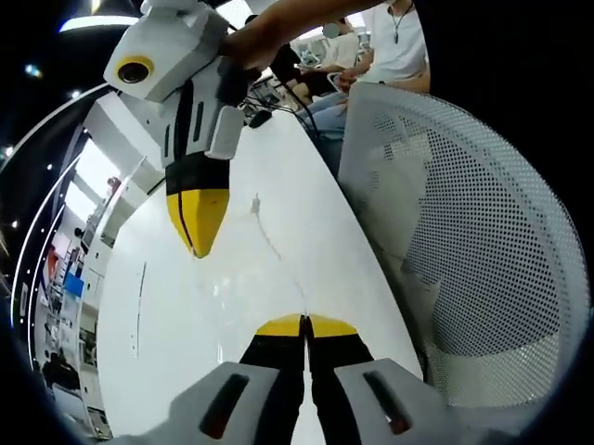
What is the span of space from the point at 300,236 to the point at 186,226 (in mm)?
189

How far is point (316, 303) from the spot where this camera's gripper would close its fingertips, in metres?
0.118

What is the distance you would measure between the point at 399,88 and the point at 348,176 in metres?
0.168

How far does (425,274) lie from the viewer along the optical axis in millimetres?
186

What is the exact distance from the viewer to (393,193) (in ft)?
0.732

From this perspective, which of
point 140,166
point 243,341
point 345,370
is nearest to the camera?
point 345,370

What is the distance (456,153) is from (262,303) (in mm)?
292

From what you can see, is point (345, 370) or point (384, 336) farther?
point (384, 336)

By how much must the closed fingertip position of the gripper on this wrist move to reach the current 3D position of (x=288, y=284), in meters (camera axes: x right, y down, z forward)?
(-0.015, 0.034, 0.134)

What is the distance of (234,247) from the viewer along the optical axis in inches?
13.21

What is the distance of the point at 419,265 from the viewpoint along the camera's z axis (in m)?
0.195

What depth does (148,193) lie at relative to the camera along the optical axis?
9.878 feet

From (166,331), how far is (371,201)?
0.456m

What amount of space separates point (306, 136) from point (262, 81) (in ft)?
1.214

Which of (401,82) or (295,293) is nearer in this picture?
(295,293)

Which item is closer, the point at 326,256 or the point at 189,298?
the point at 326,256

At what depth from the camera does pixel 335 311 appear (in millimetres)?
214

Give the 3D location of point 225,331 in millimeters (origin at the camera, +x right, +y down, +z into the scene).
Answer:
(-114, 166, 249)

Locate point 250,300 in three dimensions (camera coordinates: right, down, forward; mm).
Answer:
(-75, 115, 265)

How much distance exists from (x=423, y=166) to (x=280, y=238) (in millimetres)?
227

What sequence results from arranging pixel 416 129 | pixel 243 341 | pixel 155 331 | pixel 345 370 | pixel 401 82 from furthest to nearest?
pixel 401 82 → pixel 155 331 → pixel 243 341 → pixel 416 129 → pixel 345 370

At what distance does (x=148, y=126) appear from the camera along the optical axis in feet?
10.759

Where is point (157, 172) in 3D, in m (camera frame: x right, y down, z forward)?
(-2.922, -1.001, 3.100)

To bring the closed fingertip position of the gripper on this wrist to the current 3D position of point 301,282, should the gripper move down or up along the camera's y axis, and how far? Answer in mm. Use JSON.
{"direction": "down", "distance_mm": 30}

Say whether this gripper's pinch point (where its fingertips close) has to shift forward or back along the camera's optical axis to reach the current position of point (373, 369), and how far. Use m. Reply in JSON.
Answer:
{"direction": "back", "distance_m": 0.072}

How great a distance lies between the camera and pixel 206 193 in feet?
0.377

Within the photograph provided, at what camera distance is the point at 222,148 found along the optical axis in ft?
0.360
